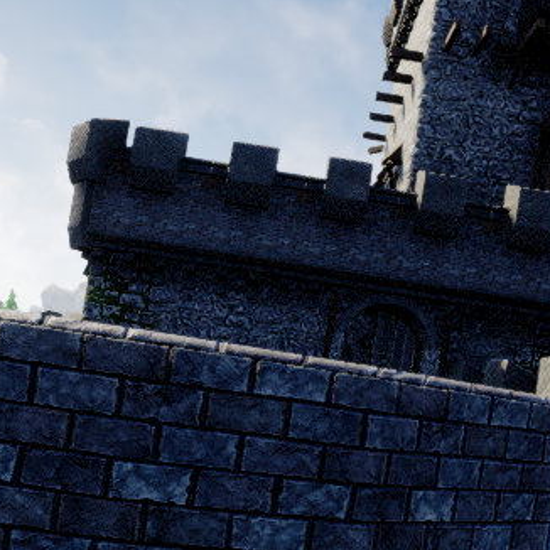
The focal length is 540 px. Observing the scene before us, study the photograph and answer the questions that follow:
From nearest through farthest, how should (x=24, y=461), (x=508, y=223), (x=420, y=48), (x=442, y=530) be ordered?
(x=24, y=461) < (x=442, y=530) < (x=508, y=223) < (x=420, y=48)

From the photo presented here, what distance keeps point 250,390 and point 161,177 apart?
16.3 m

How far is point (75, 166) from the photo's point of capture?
18066 mm

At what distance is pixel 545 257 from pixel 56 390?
714 inches

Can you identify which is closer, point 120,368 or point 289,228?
point 120,368

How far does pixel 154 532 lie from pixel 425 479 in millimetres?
1005

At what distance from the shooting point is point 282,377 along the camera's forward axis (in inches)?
71.7

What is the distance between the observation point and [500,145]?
915 inches

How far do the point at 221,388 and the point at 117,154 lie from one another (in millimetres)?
17420

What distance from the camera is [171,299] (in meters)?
17.7

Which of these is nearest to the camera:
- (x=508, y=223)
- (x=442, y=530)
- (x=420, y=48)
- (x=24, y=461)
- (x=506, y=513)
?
(x=24, y=461)

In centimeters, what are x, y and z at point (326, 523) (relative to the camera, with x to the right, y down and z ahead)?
(18, 87, 176)

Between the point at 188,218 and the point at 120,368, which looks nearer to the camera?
the point at 120,368

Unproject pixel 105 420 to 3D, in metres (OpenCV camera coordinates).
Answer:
(-0.55, 0.48, 1.72)

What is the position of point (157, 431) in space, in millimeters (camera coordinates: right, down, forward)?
(-384, 519, 1727)

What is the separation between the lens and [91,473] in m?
1.69

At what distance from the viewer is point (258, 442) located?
5.82 feet

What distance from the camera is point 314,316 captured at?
1749 centimetres

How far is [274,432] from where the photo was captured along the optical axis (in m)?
1.79

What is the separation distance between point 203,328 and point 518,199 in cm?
1069

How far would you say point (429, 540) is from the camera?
1912mm

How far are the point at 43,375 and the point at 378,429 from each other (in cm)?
115

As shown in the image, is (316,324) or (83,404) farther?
(316,324)
